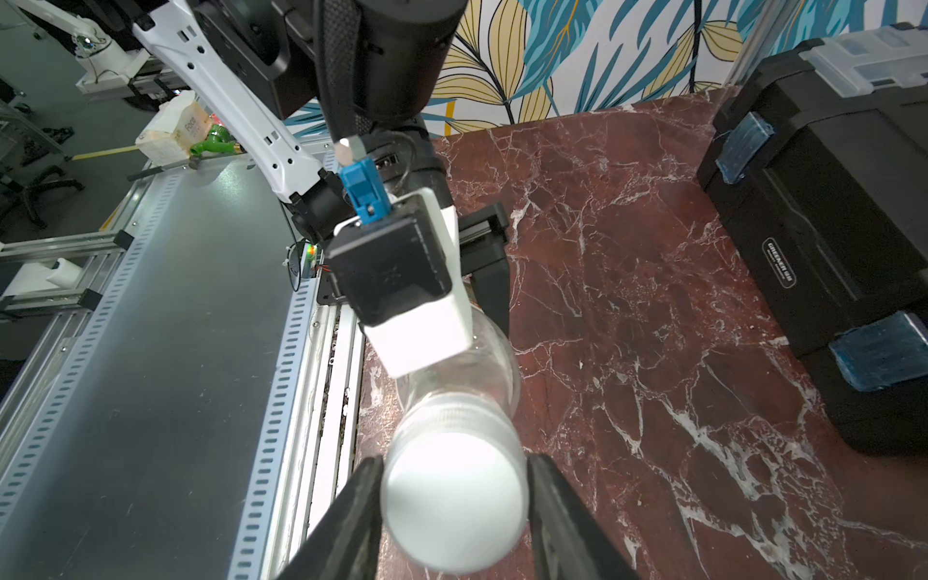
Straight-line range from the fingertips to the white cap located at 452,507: 15 millimeters.
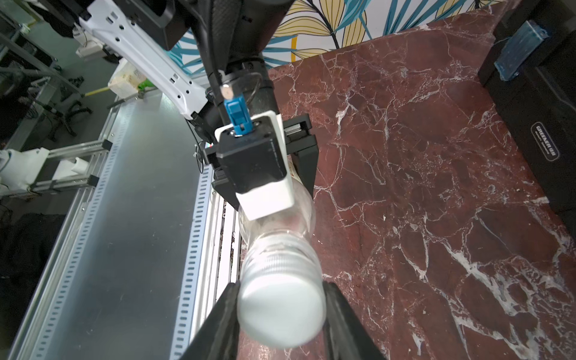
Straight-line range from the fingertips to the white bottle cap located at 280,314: 15 millimeters.
